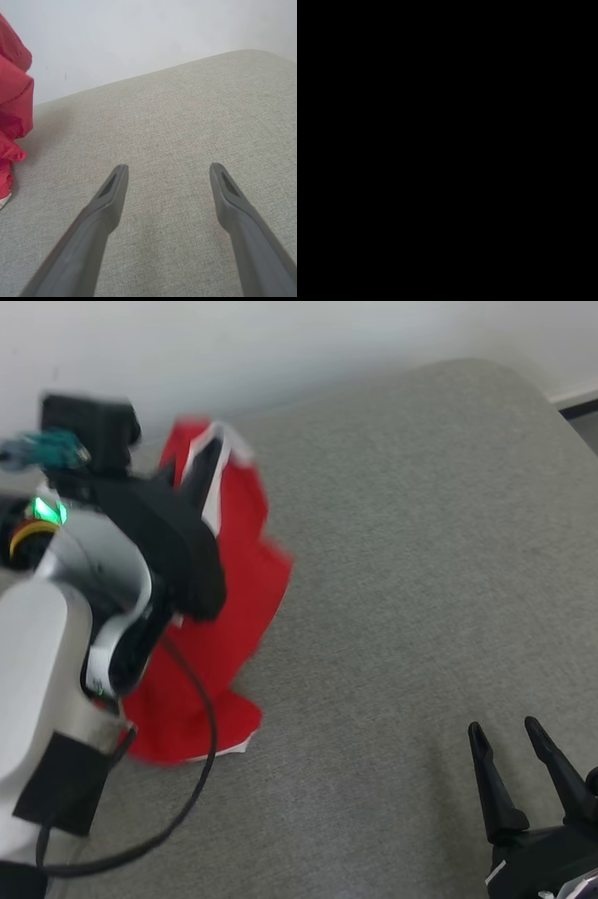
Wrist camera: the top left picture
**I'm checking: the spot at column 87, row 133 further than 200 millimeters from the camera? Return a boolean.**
True

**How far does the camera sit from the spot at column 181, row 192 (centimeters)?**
17.7 centimeters

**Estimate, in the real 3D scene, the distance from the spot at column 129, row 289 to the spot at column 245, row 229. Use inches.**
4.2 inches

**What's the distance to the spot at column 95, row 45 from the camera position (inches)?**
21.9 inches

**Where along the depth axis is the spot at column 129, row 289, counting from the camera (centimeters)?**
13.5 centimeters

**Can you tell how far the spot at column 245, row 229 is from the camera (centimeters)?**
6.7 centimeters

